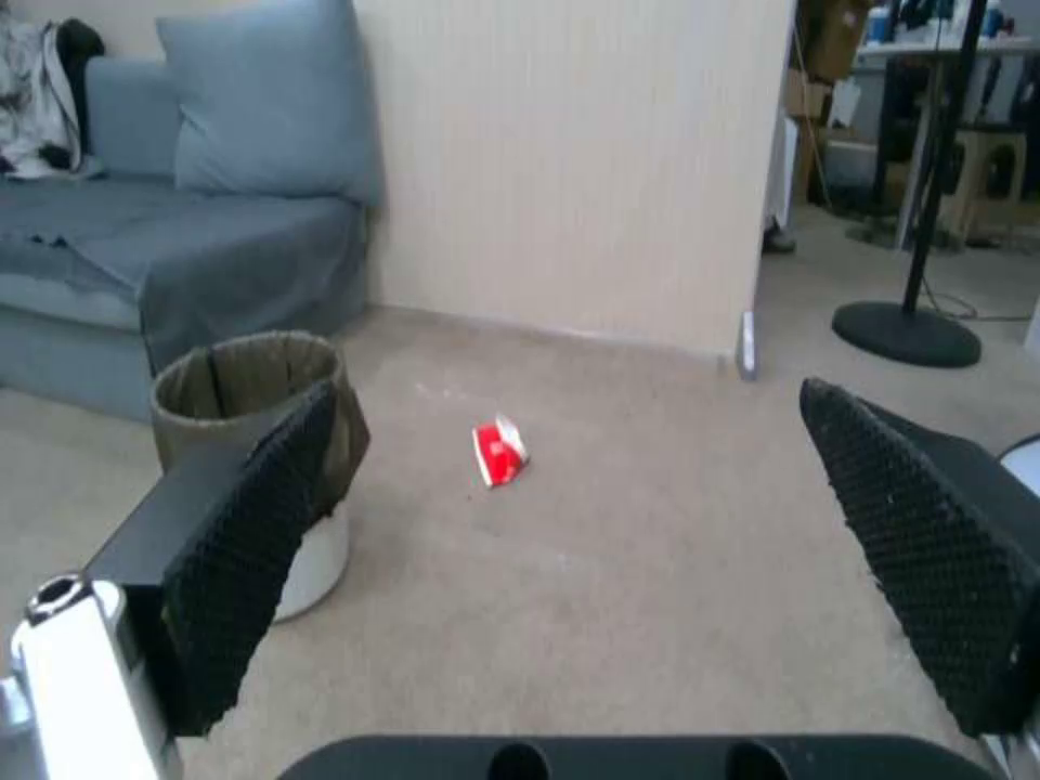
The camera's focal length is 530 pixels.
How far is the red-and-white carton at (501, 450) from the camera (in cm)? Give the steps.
Actual size ≈ 10.1 cm
Edge pixels: (476, 461), (522, 442)
Size in the image = √((522 - 476)² + (461 - 442)²) = 50 px
Depth = focal length · actual size / size in the image = 530 · 10.1 / 50 = 107.1 cm
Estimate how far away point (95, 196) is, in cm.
151.7
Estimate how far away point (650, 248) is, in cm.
156.0
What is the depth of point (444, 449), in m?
1.144
